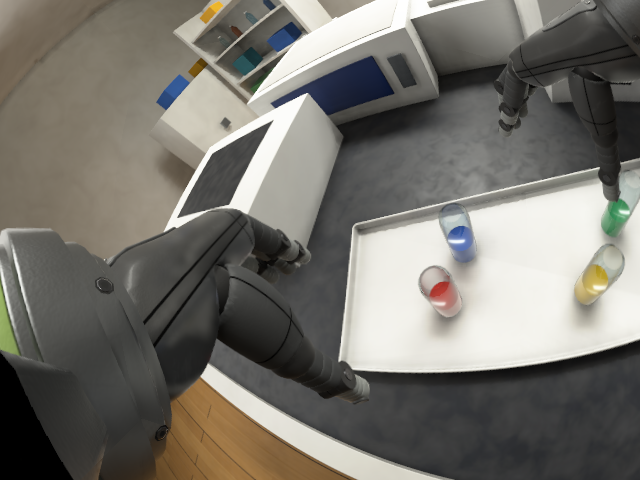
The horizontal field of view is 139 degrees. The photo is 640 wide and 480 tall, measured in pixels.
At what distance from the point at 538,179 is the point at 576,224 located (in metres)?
0.112

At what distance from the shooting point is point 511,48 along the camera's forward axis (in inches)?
17.27

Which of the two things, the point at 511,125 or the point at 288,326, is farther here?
the point at 511,125

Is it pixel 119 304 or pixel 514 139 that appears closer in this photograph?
pixel 119 304

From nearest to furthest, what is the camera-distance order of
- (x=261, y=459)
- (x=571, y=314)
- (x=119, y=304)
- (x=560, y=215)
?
1. (x=119, y=304)
2. (x=571, y=314)
3. (x=560, y=215)
4. (x=261, y=459)

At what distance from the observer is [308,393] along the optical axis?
43.3 centimetres

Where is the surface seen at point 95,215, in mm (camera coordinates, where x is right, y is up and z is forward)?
(-2636, 288, 2307)

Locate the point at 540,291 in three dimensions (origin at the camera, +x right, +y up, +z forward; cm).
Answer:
(31.4, -7.3, 28.0)

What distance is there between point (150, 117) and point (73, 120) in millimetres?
1094

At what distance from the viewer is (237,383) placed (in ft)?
1.785

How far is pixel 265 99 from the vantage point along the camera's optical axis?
0.769 meters

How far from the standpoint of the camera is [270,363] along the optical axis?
0.265ft

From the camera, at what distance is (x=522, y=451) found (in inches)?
7.56

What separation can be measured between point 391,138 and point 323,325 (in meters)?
0.475

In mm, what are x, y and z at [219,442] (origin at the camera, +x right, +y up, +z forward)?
(-760, -1532, 1486)

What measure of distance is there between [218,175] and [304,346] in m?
0.720

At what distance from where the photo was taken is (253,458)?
1276 millimetres

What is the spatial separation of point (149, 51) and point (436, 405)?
4571 millimetres

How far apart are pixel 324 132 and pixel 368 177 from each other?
192 millimetres

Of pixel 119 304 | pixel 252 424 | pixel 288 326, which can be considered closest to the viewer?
pixel 119 304

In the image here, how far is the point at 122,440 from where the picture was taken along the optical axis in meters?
0.023

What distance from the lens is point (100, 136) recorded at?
7.447ft

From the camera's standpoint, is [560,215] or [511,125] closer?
[511,125]
